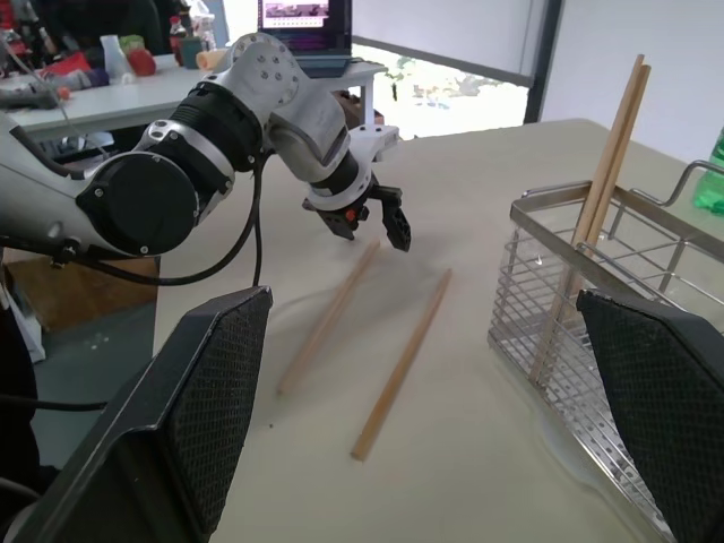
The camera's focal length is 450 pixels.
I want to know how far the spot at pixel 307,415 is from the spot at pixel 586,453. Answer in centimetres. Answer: Just about 18.8 centimetres.
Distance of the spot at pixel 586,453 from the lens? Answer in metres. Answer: Depth: 0.283 metres.
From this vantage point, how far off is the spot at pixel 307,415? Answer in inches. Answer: Roughly 12.8 inches.
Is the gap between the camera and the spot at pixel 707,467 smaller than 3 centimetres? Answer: no
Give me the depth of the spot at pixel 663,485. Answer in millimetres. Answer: Maybe 72 millimetres.
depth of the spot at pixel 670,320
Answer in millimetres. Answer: Looks like 73 millimetres.
